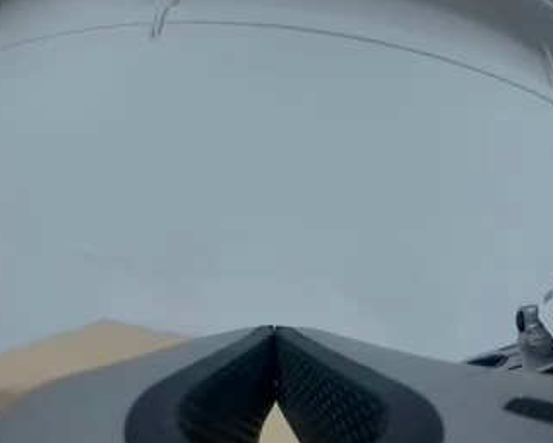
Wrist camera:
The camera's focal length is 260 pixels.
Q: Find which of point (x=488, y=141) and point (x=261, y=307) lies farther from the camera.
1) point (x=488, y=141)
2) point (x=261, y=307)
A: 1
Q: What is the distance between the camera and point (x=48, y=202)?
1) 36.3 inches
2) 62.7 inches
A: 1
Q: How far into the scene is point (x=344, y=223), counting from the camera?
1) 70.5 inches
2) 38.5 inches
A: 2
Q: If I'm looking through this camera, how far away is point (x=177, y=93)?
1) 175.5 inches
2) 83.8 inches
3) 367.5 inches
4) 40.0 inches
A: 4
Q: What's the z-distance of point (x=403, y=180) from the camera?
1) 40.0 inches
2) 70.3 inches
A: 1
